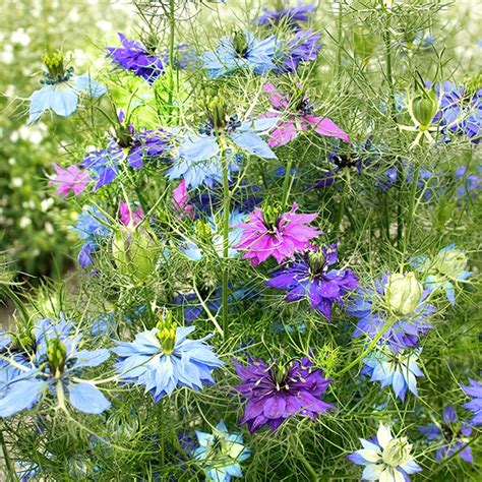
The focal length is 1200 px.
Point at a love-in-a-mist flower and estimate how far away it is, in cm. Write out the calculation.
Position in the image: (166, 359)
Edge pixels: (118, 358), (222, 362)
Apparent size = √((222 − 118)² + (362 − 358)²) = 104 px
Physical size ≈ 4.3 cm
Depth = focal length × physical size / apparent size = 1200 × 4.3 / 104 = 49.6 cm
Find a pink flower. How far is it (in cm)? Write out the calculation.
Position in the image: (277, 235)
Edge pixels: (235, 246), (320, 231)
Apparent size = √((320 − 235)² + (246 − 231)²) = 86 px
Physical size ≈ 3.9 cm
Depth = focal length × physical size / apparent size = 1200 × 3.9 / 86 = 54.4 cm
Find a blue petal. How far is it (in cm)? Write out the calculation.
Position in the image: (252, 144)
Edge pixels: (230, 134), (276, 157)
Apparent size = √((276 − 230)² + (157 − 134)²) = 51 px
Physical size ≈ 2.2 cm
Depth = focal length × physical size / apparent size = 1200 × 2.2 / 51 = 51.8 cm
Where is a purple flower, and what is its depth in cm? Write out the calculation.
Position in the image: (281, 392)
Edge pixels: (241, 395), (325, 388)
Apparent size = √((325 − 241)² + (395 − 388)²) = 84 px
Physical size ≈ 3.7 cm
Depth = focal length × physical size / apparent size = 1200 × 3.7 / 84 = 52.9 cm
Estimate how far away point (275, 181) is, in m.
0.620
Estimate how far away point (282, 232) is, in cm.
54.2
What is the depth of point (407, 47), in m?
0.619
